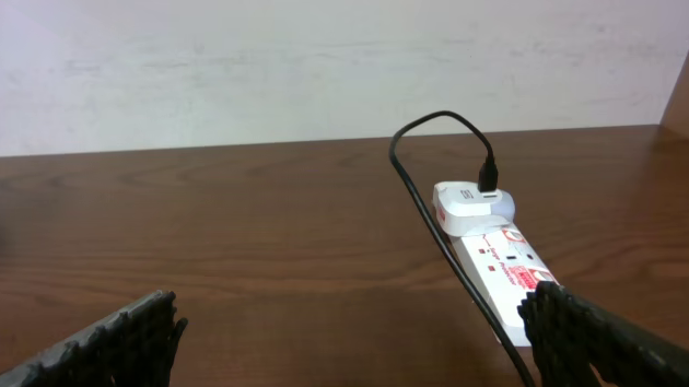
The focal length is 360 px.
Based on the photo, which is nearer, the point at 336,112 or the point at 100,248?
the point at 100,248

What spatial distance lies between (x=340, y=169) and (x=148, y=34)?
34.8cm

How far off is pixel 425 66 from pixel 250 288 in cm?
43.1

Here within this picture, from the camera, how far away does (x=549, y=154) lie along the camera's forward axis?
534 mm

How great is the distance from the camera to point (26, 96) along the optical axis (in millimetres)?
554

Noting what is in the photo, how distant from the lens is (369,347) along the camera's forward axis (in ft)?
0.888

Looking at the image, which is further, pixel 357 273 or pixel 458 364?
pixel 357 273

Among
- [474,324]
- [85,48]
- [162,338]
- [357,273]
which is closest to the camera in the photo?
[162,338]

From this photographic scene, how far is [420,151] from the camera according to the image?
0.559m

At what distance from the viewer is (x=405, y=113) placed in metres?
0.604

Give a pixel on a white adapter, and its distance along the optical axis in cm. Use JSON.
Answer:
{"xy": [474, 204], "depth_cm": 33.1}

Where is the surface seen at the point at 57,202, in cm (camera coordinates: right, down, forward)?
(-39.1, 1.3, 47.5)

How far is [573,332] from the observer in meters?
0.075

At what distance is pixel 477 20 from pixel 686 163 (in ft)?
1.169

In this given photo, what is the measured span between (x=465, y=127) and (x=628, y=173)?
0.242m

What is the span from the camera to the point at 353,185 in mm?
480

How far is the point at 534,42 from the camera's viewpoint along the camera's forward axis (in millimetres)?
551

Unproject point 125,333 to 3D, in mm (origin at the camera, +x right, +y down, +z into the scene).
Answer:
(-46, 30, 74)
